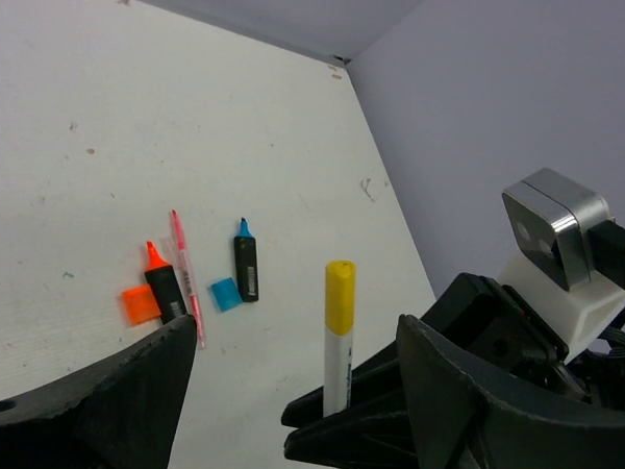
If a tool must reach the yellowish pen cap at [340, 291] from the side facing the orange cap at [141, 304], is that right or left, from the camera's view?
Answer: left
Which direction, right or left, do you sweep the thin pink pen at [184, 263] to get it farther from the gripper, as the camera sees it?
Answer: left
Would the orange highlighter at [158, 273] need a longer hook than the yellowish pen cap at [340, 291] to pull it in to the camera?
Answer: yes
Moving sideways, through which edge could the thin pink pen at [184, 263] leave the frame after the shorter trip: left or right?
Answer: left
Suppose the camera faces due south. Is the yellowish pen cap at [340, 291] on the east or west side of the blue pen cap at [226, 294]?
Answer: west
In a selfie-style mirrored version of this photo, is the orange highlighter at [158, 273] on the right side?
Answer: yes
